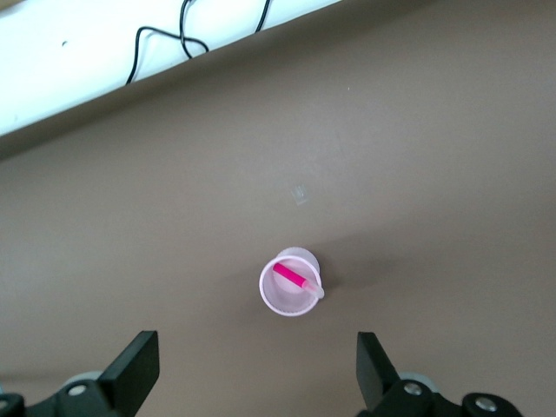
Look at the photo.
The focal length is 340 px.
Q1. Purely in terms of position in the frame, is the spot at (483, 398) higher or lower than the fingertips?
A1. lower

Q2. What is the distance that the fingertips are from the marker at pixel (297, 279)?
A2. approx 35.5 centimetres

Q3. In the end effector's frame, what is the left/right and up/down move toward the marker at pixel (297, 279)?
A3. 3.5 centimetres to the right / 7.1 centimetres down

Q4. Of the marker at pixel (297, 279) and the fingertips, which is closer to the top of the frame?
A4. the marker at pixel (297, 279)

